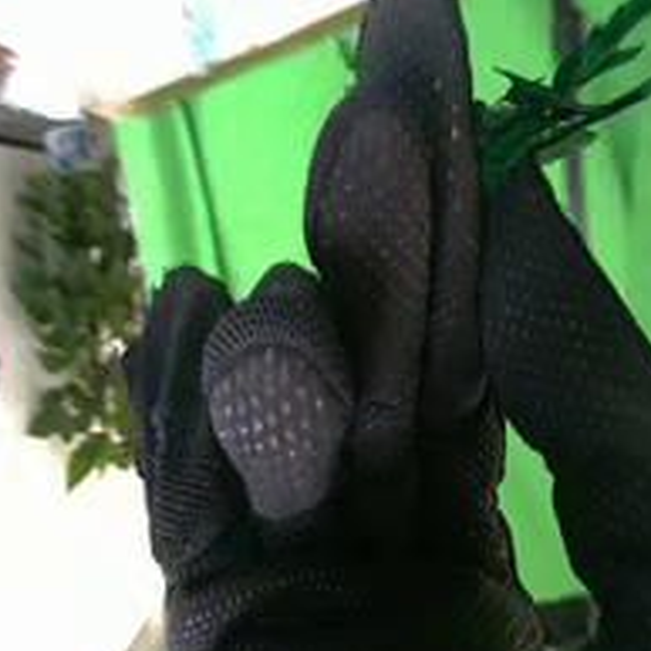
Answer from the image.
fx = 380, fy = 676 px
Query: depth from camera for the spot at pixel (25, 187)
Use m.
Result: Approximately 2.70 m
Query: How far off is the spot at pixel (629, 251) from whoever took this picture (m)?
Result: Approximately 1.12 m
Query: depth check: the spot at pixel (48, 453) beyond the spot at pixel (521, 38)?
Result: Yes
